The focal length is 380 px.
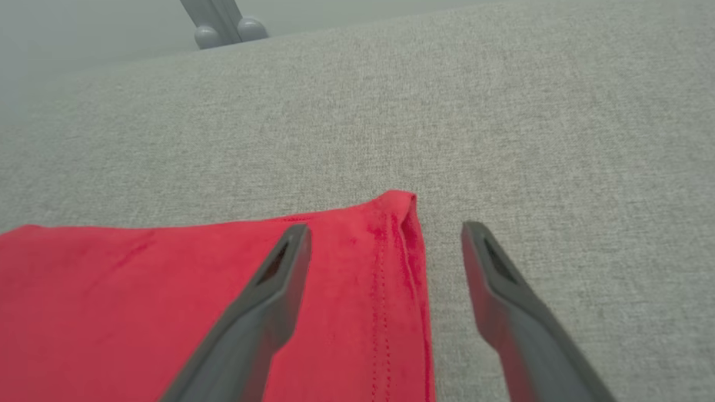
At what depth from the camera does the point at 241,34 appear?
57.7 cm

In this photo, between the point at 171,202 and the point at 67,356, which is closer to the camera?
the point at 67,356

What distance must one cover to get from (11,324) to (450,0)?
559mm

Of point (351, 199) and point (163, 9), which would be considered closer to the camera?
point (351, 199)

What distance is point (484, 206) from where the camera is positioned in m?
0.160

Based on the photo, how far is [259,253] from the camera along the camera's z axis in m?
0.160

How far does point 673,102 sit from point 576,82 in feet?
0.148

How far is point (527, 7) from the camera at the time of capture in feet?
0.802

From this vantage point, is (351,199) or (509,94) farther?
(509,94)

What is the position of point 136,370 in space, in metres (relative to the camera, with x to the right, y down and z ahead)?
(-0.082, 0.063, 0.141)

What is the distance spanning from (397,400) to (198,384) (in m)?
0.077

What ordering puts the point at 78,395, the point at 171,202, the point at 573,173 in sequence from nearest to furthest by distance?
the point at 78,395, the point at 573,173, the point at 171,202

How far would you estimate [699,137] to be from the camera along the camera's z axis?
6.38 inches

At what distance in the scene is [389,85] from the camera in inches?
8.56

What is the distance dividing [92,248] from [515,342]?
0.176 metres

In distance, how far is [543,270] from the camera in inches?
5.50

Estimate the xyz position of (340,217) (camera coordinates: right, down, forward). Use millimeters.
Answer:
(-7, 7, 164)

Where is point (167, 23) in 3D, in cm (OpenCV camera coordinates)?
(-28.2, -26.6, 57.3)

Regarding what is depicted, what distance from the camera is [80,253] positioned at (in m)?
0.169

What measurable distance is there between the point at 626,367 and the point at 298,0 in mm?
562

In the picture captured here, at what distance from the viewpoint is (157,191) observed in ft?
0.648

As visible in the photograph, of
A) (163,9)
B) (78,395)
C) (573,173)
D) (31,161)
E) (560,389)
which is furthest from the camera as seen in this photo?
(163,9)

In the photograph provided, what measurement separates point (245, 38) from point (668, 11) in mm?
522
